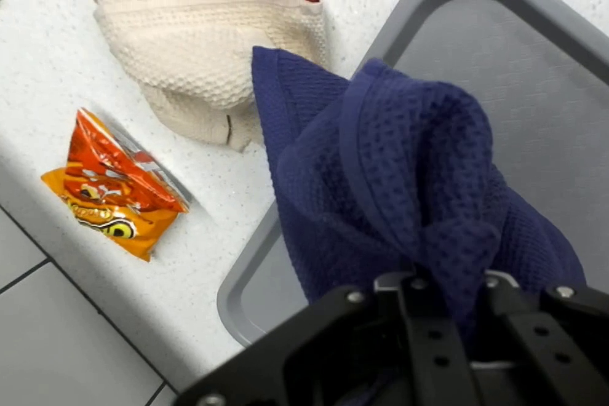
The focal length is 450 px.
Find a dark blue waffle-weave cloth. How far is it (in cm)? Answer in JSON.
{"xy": [394, 194], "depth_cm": 13.4}
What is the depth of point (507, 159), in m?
0.332
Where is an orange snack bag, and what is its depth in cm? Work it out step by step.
Position in the image: (118, 194)
Edges: (87, 226), (141, 149)
Apparent span = √((141 - 87)² + (226 - 149)²) = 94 px
True span ≈ 8.5 cm
Depth = focal length · true span / apparent span = 450 · 8.5 / 94 = 40.7 cm
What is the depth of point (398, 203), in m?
0.133
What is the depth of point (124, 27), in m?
0.294
